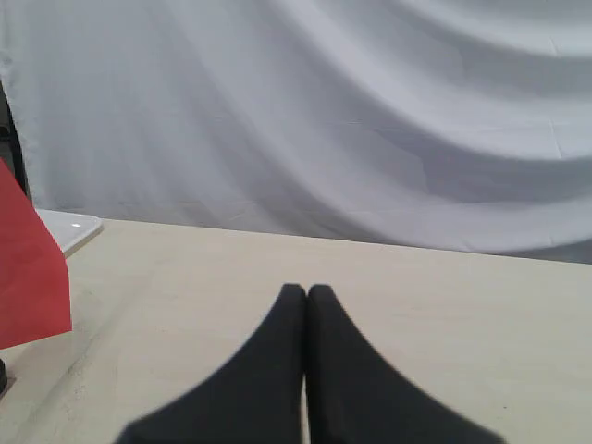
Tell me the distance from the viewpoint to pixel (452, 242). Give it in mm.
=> roughly 1375 millimeters
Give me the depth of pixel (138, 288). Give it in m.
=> roughly 0.551 meters
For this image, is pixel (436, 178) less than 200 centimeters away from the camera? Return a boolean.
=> true
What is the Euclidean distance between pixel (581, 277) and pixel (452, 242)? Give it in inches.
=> roughly 27.7 inches
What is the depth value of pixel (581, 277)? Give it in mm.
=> roughly 674 millimeters
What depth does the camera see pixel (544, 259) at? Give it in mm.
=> roughly 1386 millimeters
